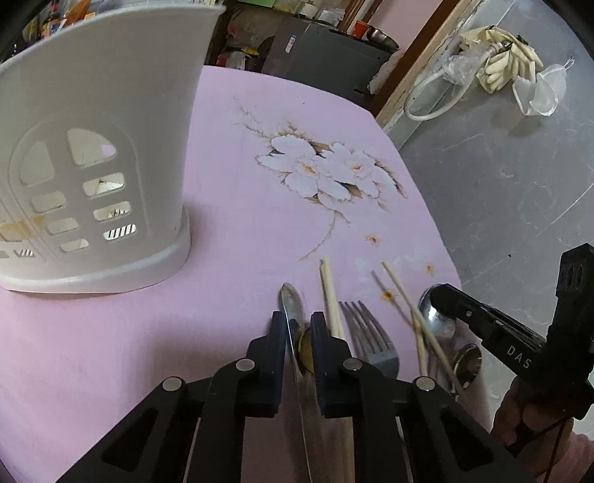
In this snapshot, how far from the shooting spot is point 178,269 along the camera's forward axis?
0.412 ft

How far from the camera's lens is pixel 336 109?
1.137 ft

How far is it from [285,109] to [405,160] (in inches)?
29.38

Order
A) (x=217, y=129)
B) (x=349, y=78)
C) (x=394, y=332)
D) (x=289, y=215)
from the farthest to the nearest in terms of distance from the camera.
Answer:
(x=349, y=78), (x=217, y=129), (x=289, y=215), (x=394, y=332)

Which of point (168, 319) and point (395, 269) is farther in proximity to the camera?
point (395, 269)

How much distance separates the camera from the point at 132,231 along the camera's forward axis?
0.08 metres

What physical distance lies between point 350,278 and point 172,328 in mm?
121

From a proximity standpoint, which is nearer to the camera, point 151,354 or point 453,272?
point 151,354

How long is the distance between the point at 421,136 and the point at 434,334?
86.2 cm

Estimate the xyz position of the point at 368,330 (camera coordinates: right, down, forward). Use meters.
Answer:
(0.046, 0.057, 0.142)

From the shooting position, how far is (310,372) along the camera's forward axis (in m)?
0.11

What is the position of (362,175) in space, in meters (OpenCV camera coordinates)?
(0.074, -0.076, 0.260)

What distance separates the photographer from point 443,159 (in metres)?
0.69

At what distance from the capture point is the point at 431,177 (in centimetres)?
73.8

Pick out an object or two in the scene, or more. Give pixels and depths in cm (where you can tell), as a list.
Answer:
- white slotted utensil holder [88,143]
- large spoon [435,317]: 16.6 cm
- table knife [290,302]: 13.7 cm
- pink tablecloth [242,182]: 18.3 cm
- fork [369,337]: 13.7 cm
- gold spoon [304,352]: 11.5 cm

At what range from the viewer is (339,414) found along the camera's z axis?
0.06m

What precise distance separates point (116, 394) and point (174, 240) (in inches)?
3.48

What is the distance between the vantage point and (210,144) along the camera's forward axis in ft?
0.64
